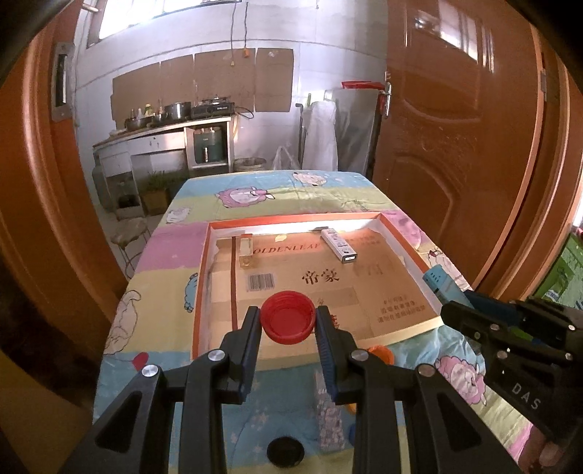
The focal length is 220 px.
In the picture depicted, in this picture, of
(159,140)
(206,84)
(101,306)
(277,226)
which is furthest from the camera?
(206,84)

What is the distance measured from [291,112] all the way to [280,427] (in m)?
2.185

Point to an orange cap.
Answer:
(381, 352)

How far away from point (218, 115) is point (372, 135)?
3.404ft

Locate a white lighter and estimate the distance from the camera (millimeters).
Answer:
(338, 245), 323 millimeters

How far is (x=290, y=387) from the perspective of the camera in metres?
0.182

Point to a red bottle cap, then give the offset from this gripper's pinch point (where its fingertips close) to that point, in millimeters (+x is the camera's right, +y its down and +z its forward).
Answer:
(288, 317), offset (0, -1, -12)

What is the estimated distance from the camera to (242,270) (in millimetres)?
289

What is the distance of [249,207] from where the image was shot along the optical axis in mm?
441

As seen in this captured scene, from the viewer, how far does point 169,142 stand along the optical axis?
1329 mm

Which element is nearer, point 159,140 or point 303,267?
point 303,267

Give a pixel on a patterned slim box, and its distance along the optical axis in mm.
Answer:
(329,419), 144 mm

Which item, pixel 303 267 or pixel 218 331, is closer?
pixel 218 331

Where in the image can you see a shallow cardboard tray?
(407, 240)

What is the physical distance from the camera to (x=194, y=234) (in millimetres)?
361

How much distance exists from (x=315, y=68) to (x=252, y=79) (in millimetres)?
593

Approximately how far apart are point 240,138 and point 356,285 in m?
1.984

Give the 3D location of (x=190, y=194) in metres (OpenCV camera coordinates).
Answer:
(-0.243, -0.146, 0.497)

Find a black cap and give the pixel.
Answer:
[285, 451]

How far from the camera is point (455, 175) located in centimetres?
53.0

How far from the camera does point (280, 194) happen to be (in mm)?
491

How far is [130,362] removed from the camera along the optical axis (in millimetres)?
176

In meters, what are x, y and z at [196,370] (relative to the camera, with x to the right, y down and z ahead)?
(-0.032, 0.040, 0.065)
